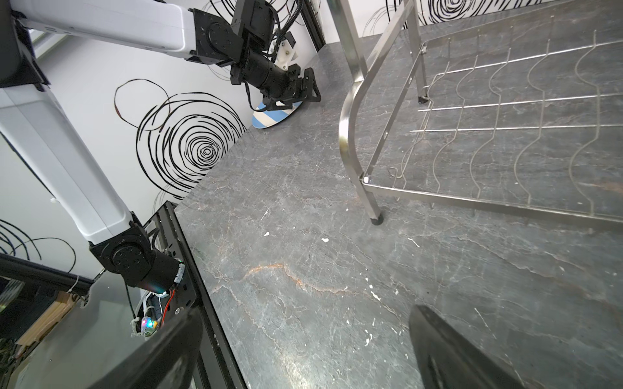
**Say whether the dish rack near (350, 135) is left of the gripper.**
Nope

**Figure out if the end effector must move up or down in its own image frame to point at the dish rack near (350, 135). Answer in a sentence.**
For the fingers to point right at the dish rack near (350, 135), the wrist-cam view says move up.

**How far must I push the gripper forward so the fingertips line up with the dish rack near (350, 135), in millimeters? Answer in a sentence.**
Looking down the gripper's axis, the fingertips are behind the dish rack near (350, 135) by 154 millimeters.

